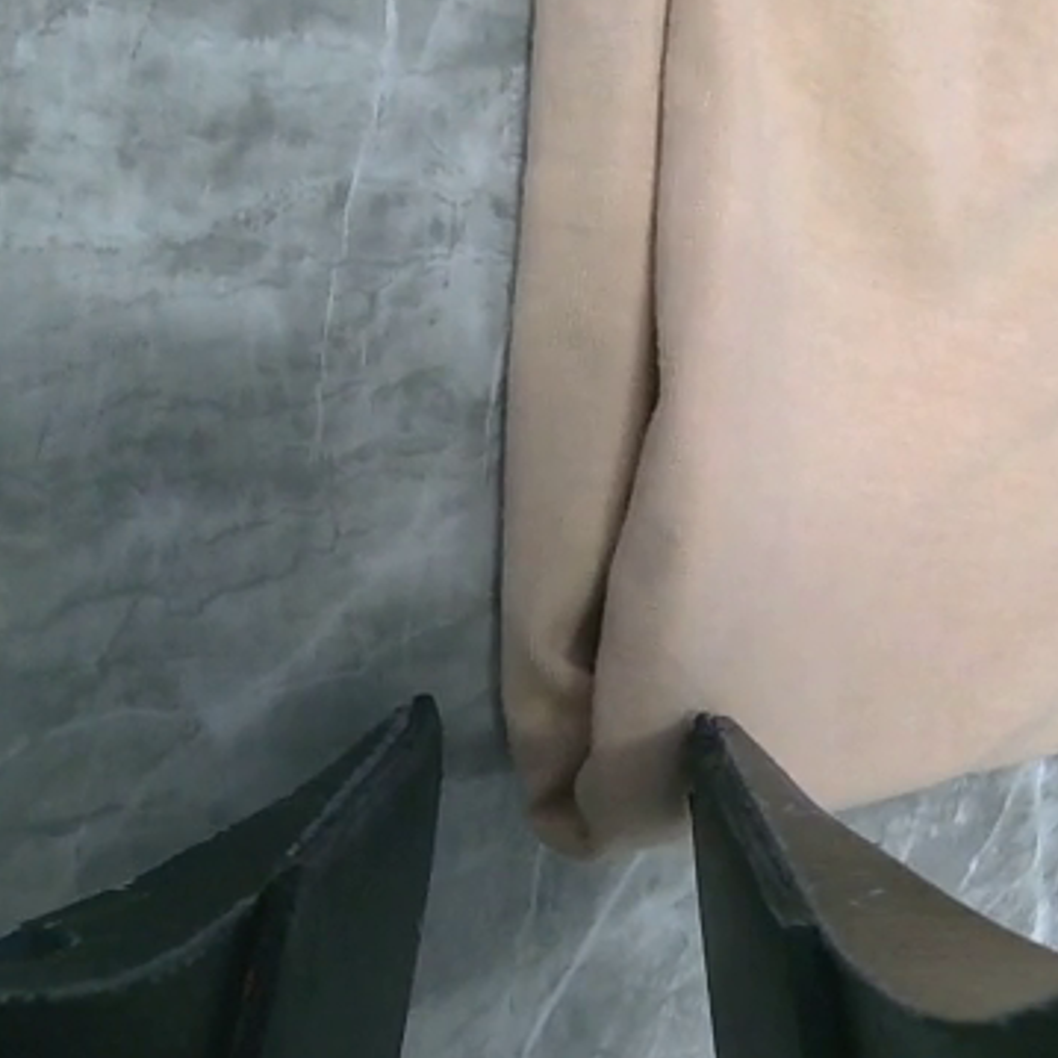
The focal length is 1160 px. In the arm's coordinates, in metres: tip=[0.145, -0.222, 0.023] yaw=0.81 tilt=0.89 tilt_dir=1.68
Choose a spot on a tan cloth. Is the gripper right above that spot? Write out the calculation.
Tan cloth: at (979, 219)
Spot straight below the gripper: (536, 722)
Error right in the image ≈ 0.070 m
Error up in the image ≈ 0.067 m
Image right, in the arm's axes = (cos(yaw), sin(yaw)) = (cos(0.81), sin(0.81)) = (0.689, 0.724)
Image up, in the arm's axes = (-sin(yaw), cos(yaw)) = (-0.724, 0.689)
Move = error right × image right + error up × image up = 0.070 × (0.689, 0.724) + 0.067 × (-0.724, 0.689) = (0.000, 0.097) m
New position = tip + move = (0.145, -0.222) + (0.000, 0.097) = (0.145, -0.125) m
Distance to move = √(0.000² + 0.097²) = 0.097 m
Lined up (within 0.02 m)? 0.097 ≥ 0.02, so no
